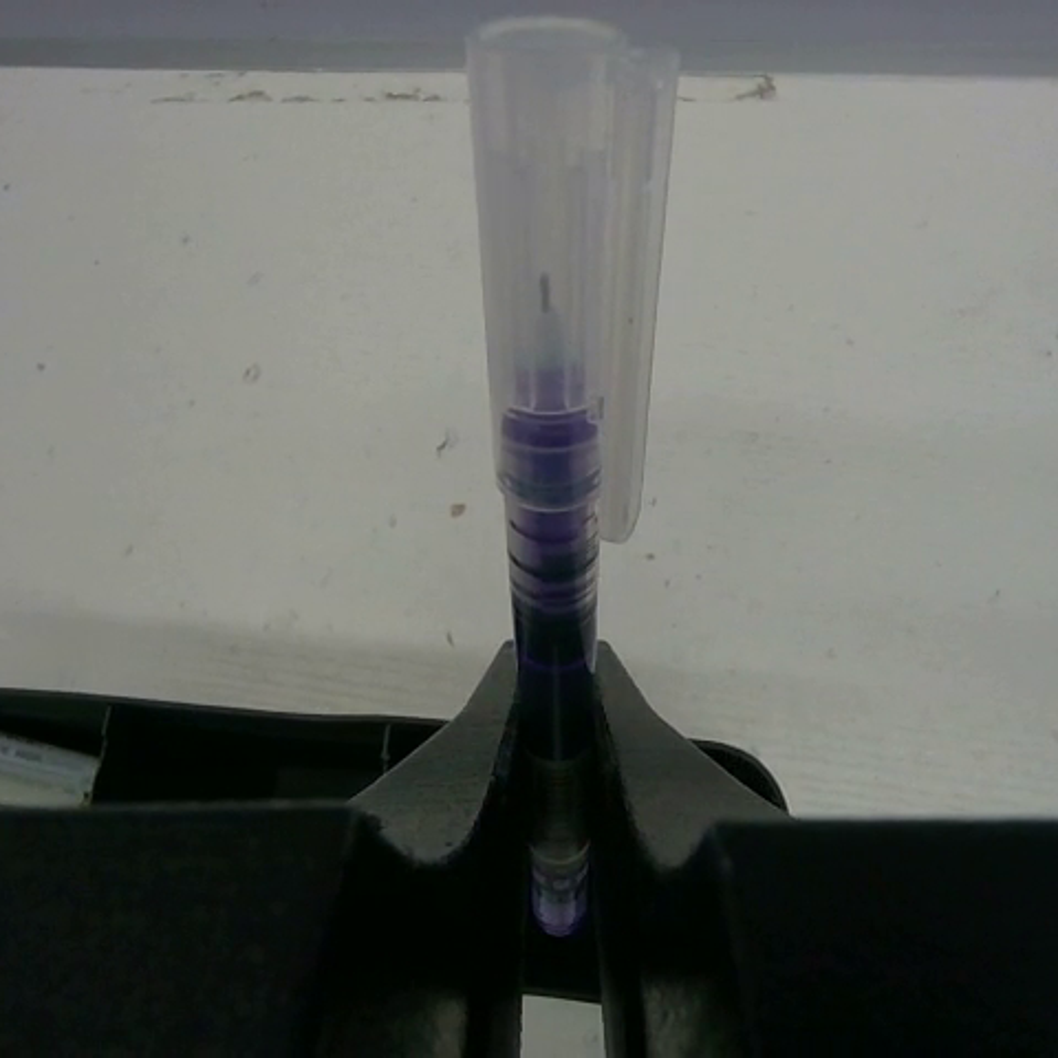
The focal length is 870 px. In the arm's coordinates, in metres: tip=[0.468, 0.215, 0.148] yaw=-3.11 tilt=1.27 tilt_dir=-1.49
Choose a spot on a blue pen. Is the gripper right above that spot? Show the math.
Blue pen: pixel (583, 439)
Going straight down, the gripper lands at: (635, 758)
Error right in the picture ≈ 0.014 m, after correcting for the viewing angle (in raw pixels, the point is left of the landing spot)
Error up in the picture ≈ 0.002 m
Picture right, in the arm's axes = (cos(yaw), sin(yaw)) = (cos(-3.11), sin(-3.11)) = (-1.000, -0.032)
Picture up, in the arm's axes = (-sin(yaw), cos(yaw)) = (0.032, -1.000)
Move = error right · picture right + error up · picture up = 0.014 · (-1.000, -0.032) + 0.002 · (0.032, -1.000) = (-0.014, -0.002) m
New position = tip + move = (0.468, 0.215) + (-0.014, -0.002) = (0.454, 0.213) m
Length of the move = √((-0.014)² + (-0.002)²) = 0.014 m
Lined up (within 0.02 m)? 0.014 < 0.02, so yes
